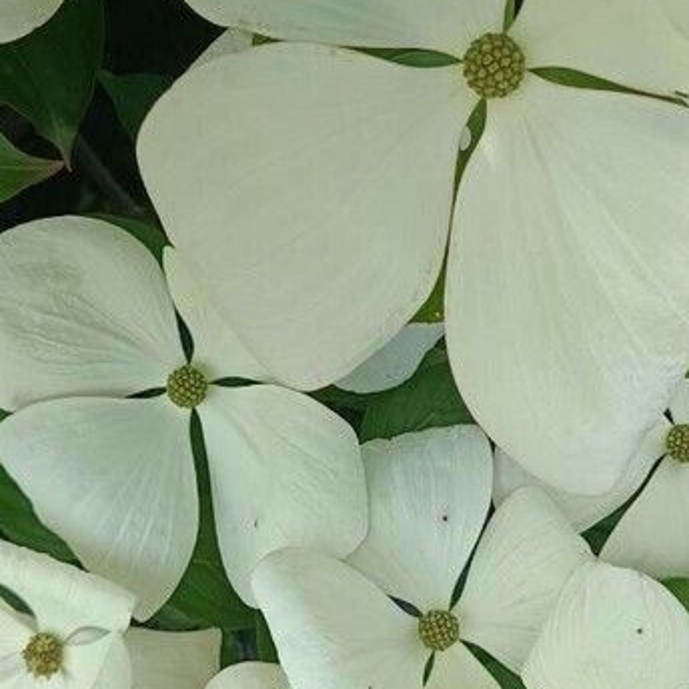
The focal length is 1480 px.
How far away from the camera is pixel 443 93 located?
0.99 feet

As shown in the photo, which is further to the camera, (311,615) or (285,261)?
(311,615)

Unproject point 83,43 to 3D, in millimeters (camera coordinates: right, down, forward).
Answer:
(-68, -78, 386)

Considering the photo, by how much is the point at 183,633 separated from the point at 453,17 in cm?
22

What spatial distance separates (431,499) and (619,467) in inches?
5.2

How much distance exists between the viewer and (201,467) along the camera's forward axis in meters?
0.43

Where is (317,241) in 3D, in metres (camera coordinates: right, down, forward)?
(-0.01, -0.02, 0.29)

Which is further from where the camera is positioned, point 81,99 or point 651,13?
point 81,99

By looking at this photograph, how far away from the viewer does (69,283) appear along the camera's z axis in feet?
1.29

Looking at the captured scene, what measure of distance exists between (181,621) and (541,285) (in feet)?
0.70

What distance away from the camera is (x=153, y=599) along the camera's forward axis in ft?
1.30

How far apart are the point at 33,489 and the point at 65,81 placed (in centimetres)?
11

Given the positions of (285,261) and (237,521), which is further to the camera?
(237,521)

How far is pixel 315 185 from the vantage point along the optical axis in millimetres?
293

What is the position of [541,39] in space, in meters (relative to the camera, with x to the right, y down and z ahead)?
(0.04, -0.06, 0.29)

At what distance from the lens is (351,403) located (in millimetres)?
440

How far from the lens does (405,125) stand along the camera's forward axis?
0.30 meters

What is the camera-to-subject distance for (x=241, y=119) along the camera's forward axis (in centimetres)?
28

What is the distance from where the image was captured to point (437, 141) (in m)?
0.30

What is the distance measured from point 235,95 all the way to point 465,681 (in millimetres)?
204

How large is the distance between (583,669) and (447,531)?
0.06 metres
